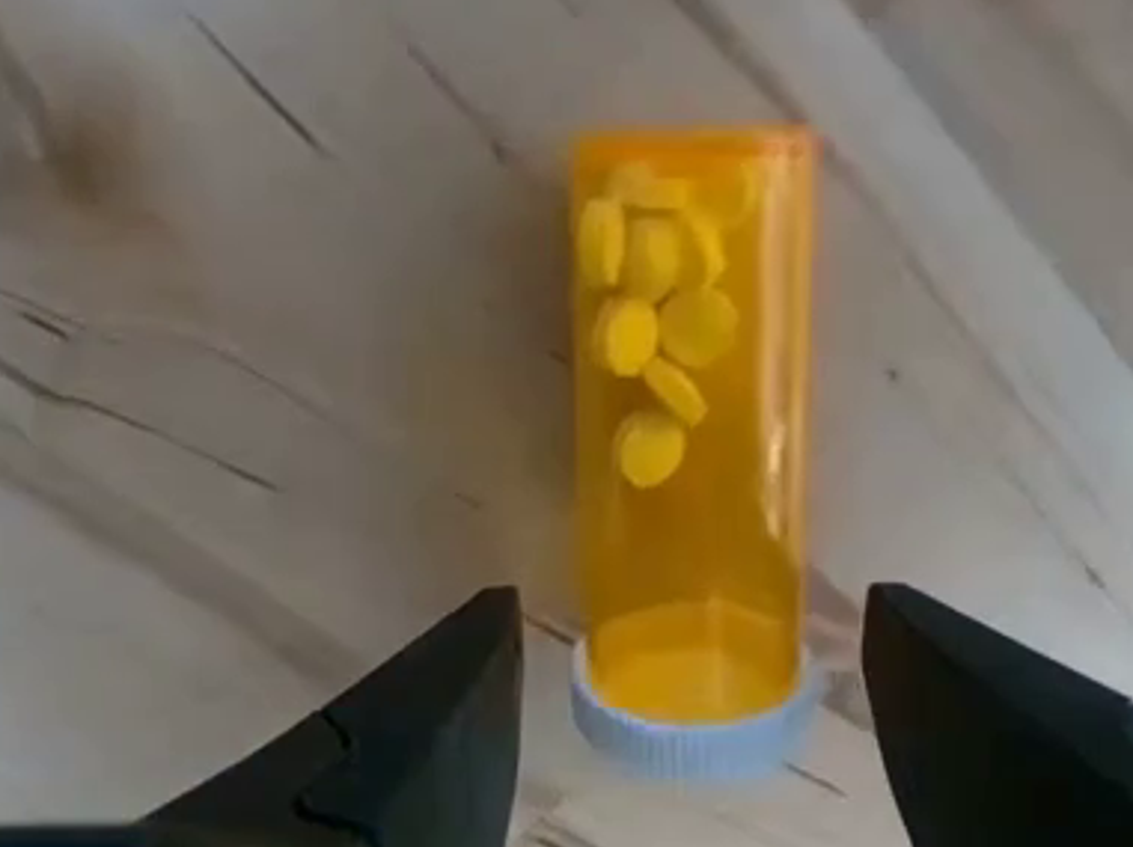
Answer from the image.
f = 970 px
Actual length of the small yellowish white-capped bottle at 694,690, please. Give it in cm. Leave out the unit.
6.7
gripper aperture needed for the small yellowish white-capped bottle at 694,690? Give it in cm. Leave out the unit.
2.5
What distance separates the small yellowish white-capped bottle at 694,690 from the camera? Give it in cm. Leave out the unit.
10.5
